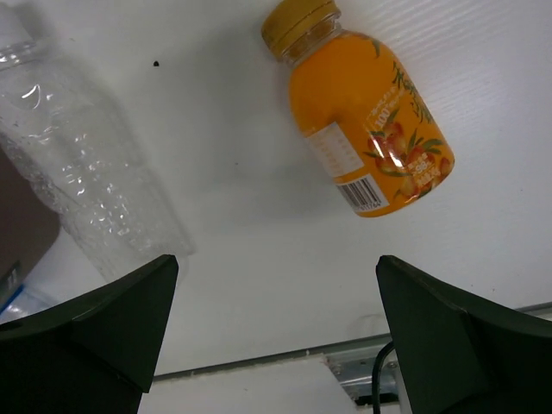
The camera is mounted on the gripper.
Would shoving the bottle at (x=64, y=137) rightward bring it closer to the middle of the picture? Yes
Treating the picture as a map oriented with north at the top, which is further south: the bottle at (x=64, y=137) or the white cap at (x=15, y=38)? The bottle
